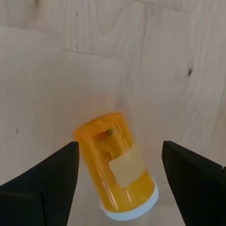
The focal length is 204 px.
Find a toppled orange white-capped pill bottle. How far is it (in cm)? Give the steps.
Location: (117, 166)
Endpoints: (92, 177), (141, 158)
Size in pixels = √((141 - 92)² + (177 - 158)²) = 53 px
True size ≈ 3.7 cm
Distance from the camera = focal length · true size / size in pixels = 204 · 3.7 / 53 = 14.2 cm
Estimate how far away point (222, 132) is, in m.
0.186
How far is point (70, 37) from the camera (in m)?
0.149
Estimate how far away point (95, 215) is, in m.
0.180
